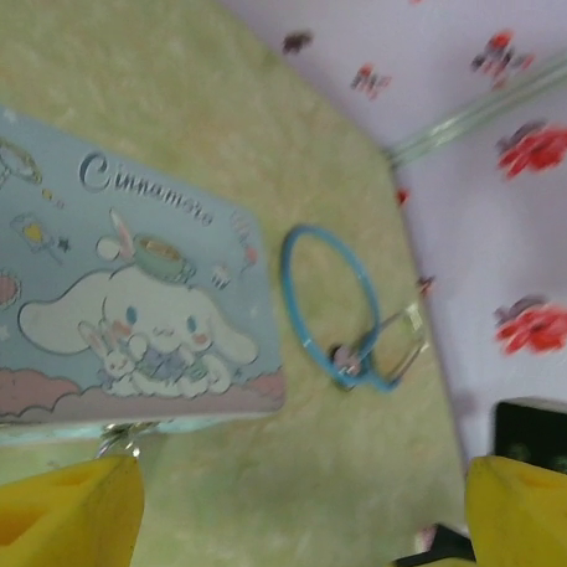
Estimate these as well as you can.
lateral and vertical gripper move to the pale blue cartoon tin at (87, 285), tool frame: 9.1 cm to the left, 2.2 cm down.
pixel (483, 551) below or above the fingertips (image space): Below.
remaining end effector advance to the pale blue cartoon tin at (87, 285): 10.9 cm.
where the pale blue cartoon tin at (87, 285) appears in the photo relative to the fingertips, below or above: Above.
